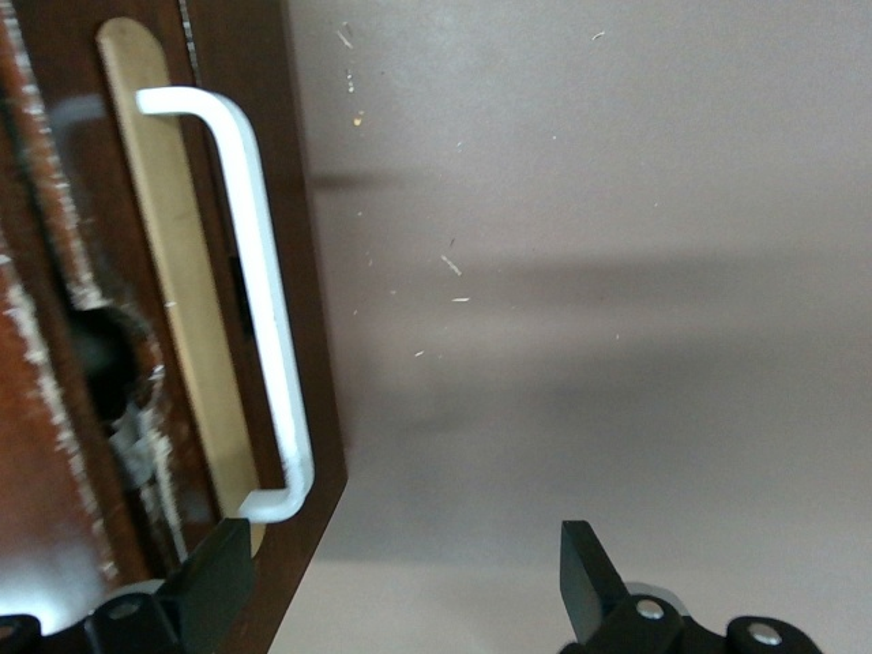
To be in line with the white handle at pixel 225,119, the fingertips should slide 59mm to the left.
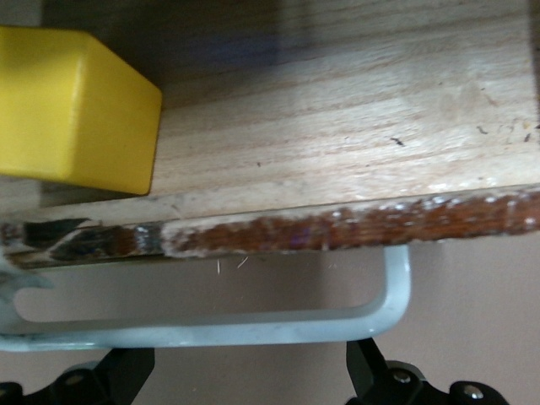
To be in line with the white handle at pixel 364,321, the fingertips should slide 44mm to the right.
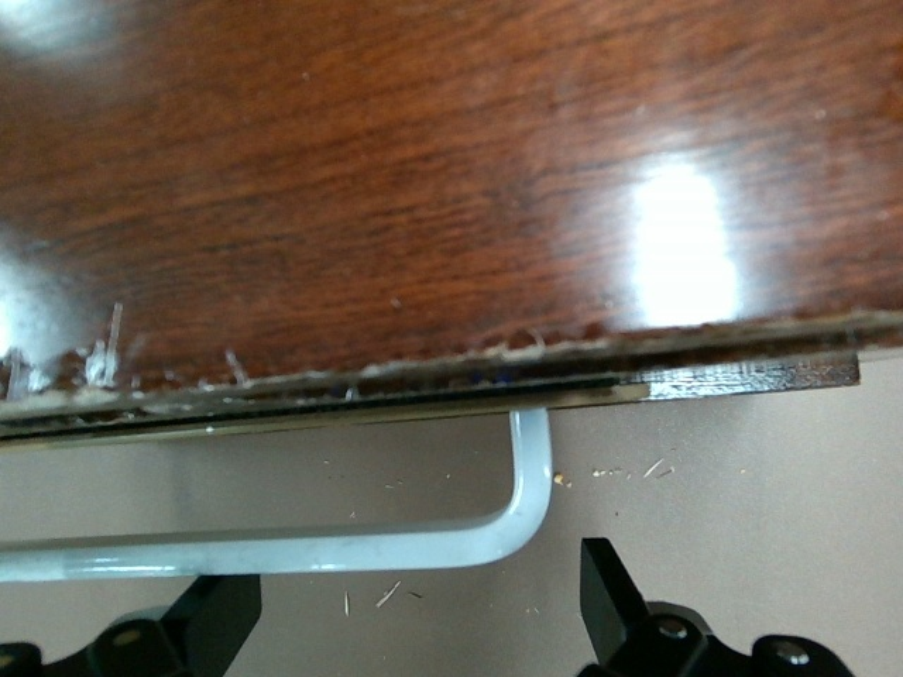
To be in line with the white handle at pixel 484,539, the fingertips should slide 17mm to the right.
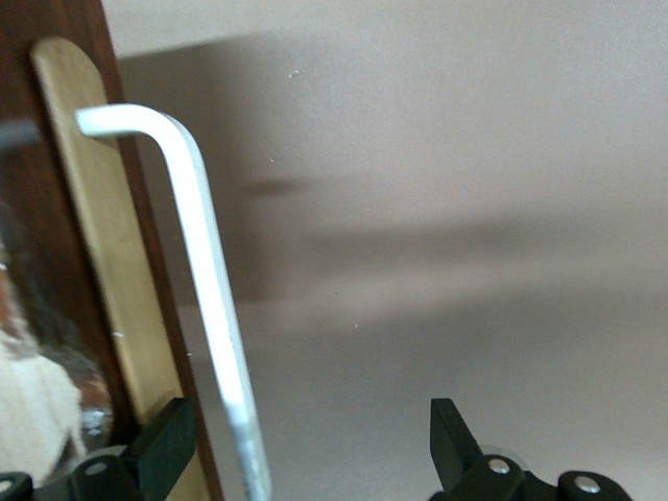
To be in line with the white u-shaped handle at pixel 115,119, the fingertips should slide 59mm to the left.
